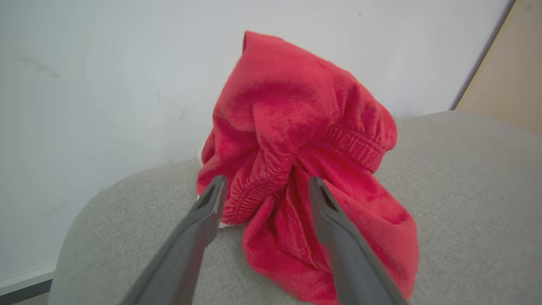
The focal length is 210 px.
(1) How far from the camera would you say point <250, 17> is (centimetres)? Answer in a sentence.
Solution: The camera is 30.6 cm from point <250, 17>.
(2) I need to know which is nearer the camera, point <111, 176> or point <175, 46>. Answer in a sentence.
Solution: Point <175, 46> is closer.
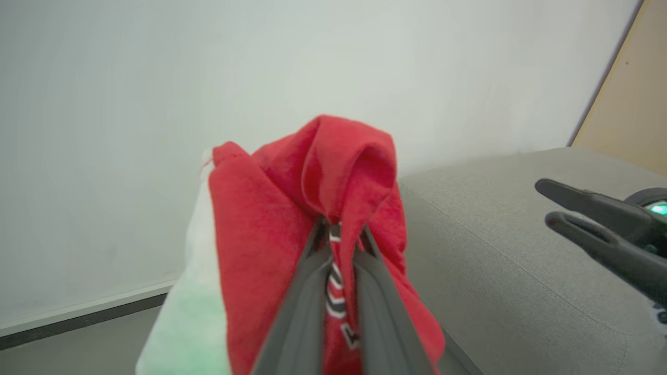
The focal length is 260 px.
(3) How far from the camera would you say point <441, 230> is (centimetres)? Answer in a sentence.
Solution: The camera is 54.1 cm from point <441, 230>.
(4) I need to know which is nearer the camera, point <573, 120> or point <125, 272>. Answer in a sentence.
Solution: Point <125, 272> is closer.
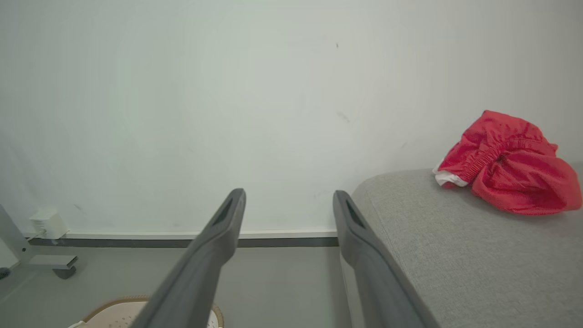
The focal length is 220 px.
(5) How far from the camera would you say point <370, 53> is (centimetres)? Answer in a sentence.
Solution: The camera is 49.0 cm from point <370, 53>.
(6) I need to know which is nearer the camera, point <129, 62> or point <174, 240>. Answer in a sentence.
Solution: Point <129, 62> is closer.
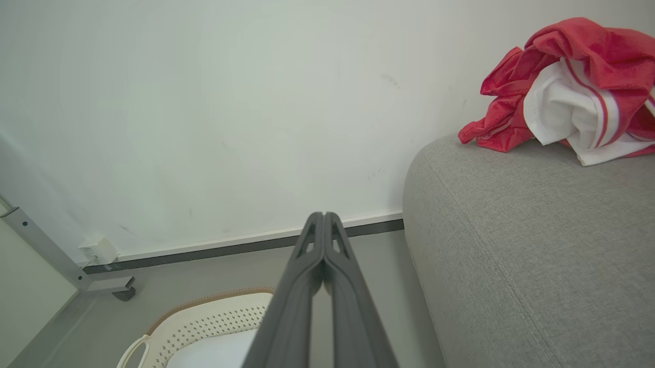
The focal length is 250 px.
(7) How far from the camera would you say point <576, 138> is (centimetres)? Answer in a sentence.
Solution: The camera is 27.2 cm from point <576, 138>.
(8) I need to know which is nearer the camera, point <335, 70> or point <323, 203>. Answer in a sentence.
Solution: Point <335, 70> is closer.
